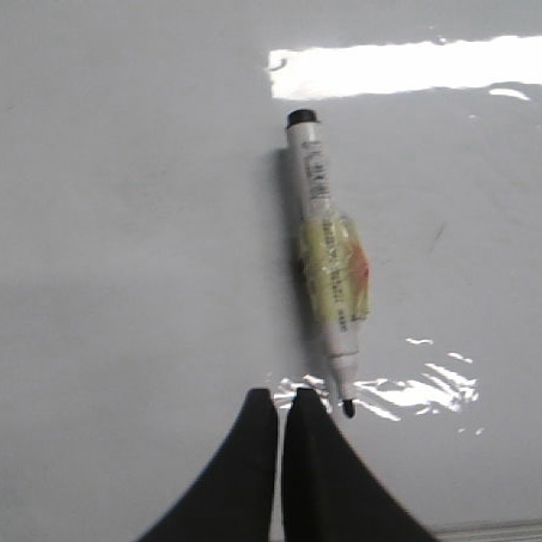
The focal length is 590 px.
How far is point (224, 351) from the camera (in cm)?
25.5
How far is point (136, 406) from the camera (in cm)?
25.0
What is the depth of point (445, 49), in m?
0.281
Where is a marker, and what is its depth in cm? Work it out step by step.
Position in the image: (335, 262)
Edges: (304, 110), (356, 369)
Size in the image = √((356 − 304)² + (369 − 110)²) = 264 px
Actual size ≈ 10.9 cm
Distance from the camera = focal length × actual size / size in the image = 590 × 10.9 / 264 = 24.4 cm
